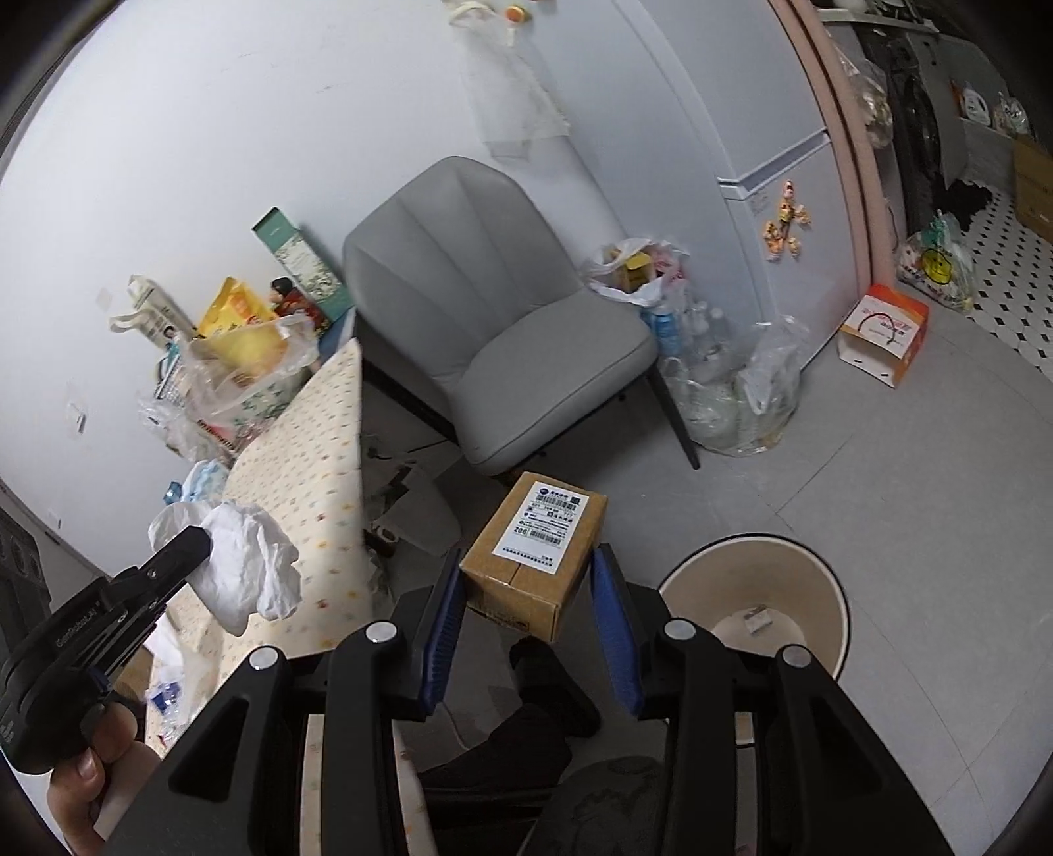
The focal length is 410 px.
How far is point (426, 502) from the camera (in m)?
1.207
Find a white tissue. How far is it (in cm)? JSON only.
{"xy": [250, 575], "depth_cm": 15.2}
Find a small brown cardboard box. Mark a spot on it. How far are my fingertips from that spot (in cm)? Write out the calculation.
Where the fingertips would meet: pixel (529, 563), depth ~ 12.9 cm
Small brown cardboard box: pixel (546, 521), depth ~ 12.2 cm
Ahead = object depth - fingertip depth = 12.2 - 12.9 = -0.7 cm
Right of the fingertips ~ 0.5 cm
Down from the fingertips ~ -1.5 cm
Total distance = sqrt(ahead**2 + right**2 + down**2) = sqrt((-0.7)**2 + 0.5**2 + (-1.5)**2) = 1.7 cm
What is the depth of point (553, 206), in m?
1.004
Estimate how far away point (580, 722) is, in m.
0.700
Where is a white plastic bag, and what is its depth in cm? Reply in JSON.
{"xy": [513, 108], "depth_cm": 77.2}
